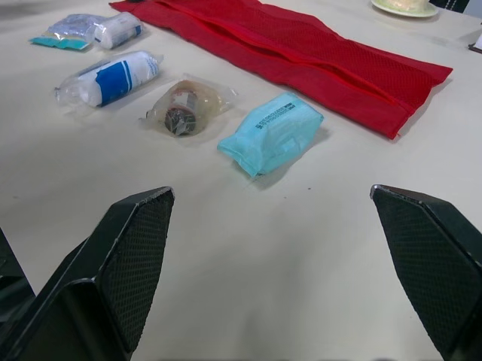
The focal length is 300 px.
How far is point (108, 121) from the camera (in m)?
0.266
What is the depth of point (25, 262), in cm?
16.4
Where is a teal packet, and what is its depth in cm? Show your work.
Position in the image: (279, 129)
Edges: (250, 112), (294, 157)
Apparent span = √((294 - 250)² + (157 - 112)²) = 63 px
Actual span ≈ 4.9 cm
Distance = focal length × actual span / apparent span = 300 × 4.9 / 63 = 23.3 cm
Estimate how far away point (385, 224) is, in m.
0.095
